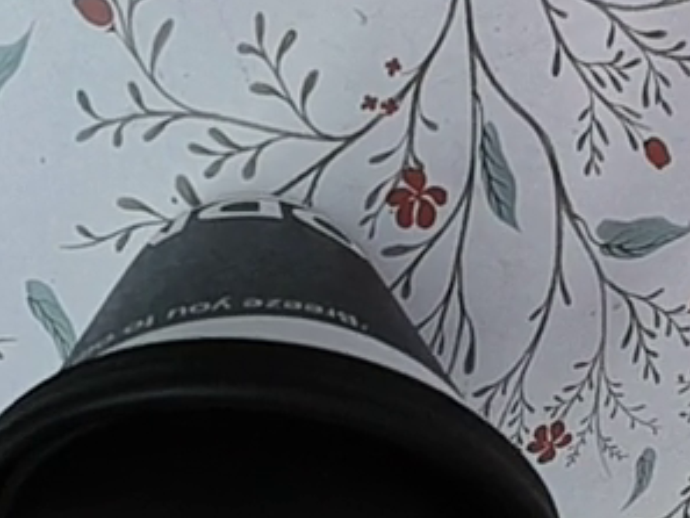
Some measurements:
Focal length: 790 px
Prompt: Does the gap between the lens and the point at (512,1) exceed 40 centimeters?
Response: No.

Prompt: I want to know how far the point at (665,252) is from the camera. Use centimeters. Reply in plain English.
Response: The point at (665,252) lies at roughly 21.0 centimeters from the camera.

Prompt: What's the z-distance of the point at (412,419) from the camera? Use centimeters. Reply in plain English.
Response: From the viewpoint of this photo, the point at (412,419) is 8.6 centimeters away.

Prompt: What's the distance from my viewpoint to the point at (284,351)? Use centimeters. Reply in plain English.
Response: The camera depth at the point at (284,351) is 8.9 centimeters.

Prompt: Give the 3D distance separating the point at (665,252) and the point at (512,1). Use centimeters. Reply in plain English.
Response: The Euclidean distance from the point at (665,252) to the point at (512,1) measures 8.2 centimeters.

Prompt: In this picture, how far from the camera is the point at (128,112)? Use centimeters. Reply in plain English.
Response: From the look of it, the point at (128,112) is 18.4 centimeters from the camera.

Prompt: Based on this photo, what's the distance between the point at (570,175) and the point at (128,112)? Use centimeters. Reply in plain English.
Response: Taking depth into account, the point at (570,175) and the point at (128,112) are 11.2 centimeters apart.

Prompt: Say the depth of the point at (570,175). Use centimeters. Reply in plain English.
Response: The distance between the camera and the point at (570,175) comes out to 20.0 centimeters.

